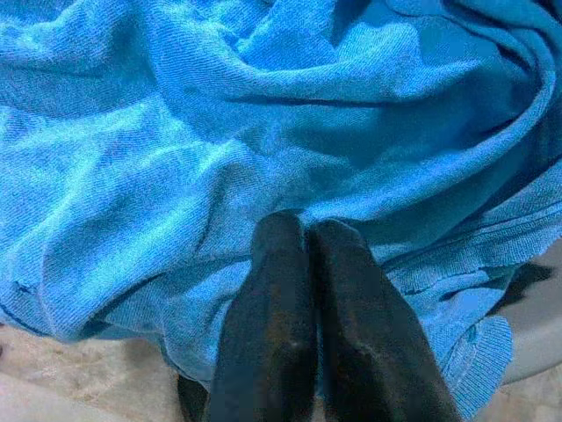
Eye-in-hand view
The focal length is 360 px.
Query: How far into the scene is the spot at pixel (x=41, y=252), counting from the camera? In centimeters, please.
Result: Approximately 9.1 cm.
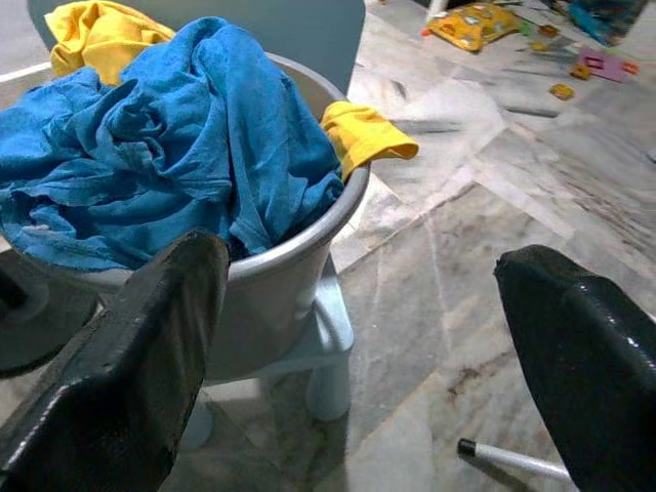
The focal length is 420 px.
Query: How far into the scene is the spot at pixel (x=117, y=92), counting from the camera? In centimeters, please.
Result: Approximately 28.5 cm.
